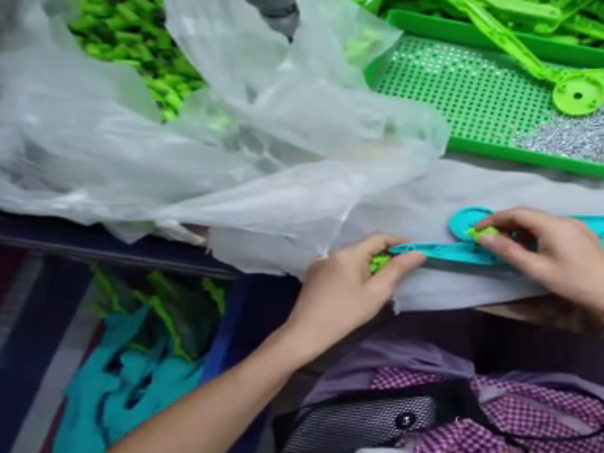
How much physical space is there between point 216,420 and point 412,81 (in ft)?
1.283

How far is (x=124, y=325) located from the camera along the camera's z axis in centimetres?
111.5

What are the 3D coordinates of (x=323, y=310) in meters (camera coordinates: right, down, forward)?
(0.016, 0.078, 0.356)

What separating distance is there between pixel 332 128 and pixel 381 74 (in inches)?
6.47

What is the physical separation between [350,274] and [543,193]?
0.659 ft

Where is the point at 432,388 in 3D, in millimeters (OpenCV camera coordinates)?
(125, 212, 465)

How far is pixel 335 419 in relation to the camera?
466mm

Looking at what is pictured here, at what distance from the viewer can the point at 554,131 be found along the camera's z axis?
1.330ft

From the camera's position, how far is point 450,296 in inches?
15.34

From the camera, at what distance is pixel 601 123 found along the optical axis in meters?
0.397

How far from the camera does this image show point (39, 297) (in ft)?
4.286

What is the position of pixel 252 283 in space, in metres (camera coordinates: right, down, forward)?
(-0.063, 0.107, 0.738)

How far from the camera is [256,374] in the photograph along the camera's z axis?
0.344 meters

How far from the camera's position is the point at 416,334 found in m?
0.491

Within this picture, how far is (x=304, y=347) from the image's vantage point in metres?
0.351
